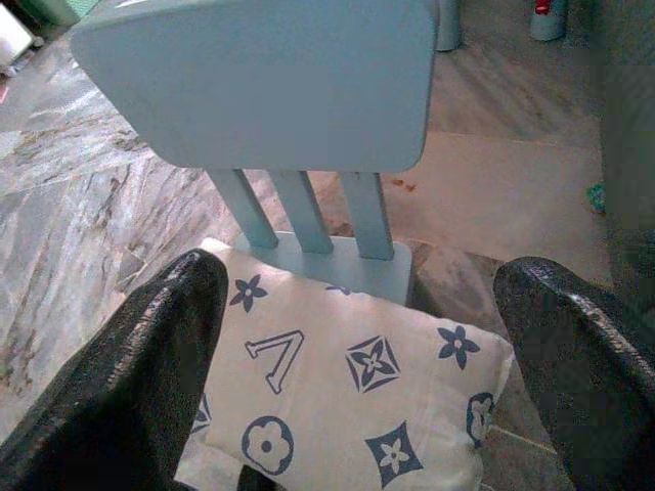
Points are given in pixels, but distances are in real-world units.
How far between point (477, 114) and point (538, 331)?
40.42 inches

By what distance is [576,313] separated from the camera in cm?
7.3

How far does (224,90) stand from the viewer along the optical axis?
395 mm

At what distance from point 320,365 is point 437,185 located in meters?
0.624

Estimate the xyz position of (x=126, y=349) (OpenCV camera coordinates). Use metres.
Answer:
(-0.030, 0.017, 0.063)

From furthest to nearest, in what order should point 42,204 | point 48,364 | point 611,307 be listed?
point 42,204
point 48,364
point 611,307

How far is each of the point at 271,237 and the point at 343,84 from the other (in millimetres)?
322

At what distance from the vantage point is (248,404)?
1.445 feet

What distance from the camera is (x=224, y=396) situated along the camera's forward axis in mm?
452

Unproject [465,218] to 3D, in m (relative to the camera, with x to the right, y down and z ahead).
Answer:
(0.300, -0.046, 0.889)

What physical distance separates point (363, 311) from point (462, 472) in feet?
0.584

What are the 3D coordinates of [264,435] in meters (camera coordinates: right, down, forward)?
(-0.063, 0.201, 0.425)

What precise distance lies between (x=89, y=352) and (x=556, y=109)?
3.584ft

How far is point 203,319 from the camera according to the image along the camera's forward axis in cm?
8.7

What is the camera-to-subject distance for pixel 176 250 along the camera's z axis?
107.8cm

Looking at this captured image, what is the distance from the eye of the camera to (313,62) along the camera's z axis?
1.128 ft

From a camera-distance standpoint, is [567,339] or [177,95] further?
[177,95]

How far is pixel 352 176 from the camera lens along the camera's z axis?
457 mm

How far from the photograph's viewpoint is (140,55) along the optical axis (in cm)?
38.9

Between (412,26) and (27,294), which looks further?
(27,294)

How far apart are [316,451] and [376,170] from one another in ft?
0.947

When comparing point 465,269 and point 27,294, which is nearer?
point 465,269

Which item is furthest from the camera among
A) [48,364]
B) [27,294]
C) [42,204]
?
[42,204]
